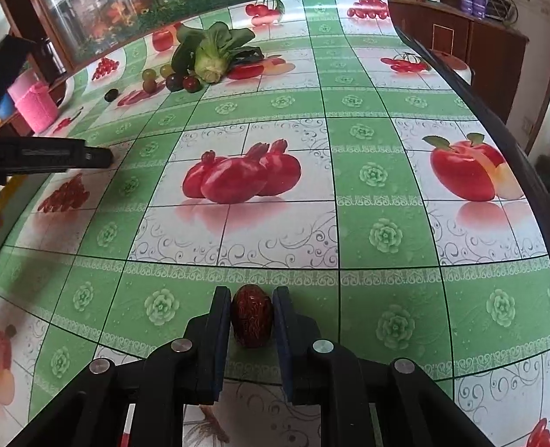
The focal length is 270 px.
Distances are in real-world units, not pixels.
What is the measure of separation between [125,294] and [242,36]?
0.349 m

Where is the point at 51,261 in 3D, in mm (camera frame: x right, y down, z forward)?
(-190, 33, 170)

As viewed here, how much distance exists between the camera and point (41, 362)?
115mm

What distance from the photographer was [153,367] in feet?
0.209

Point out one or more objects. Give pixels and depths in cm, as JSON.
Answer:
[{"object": "table", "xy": [383, 204], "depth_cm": 15.6}]

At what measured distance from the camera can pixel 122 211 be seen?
188mm

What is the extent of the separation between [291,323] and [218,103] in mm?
244

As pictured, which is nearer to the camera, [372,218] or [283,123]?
[372,218]

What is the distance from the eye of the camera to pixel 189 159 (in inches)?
8.33

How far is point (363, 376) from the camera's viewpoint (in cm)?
6.5

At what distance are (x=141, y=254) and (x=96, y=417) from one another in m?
0.131

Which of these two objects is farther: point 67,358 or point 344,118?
point 344,118

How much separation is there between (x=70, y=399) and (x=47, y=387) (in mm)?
127

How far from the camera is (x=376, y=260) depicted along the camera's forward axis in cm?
13.6

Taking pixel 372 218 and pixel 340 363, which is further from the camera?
pixel 372 218

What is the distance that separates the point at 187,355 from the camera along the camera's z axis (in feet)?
0.237

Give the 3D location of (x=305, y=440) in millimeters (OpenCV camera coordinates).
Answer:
(16, 93, 88)

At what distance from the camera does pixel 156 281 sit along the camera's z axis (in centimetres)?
14.8
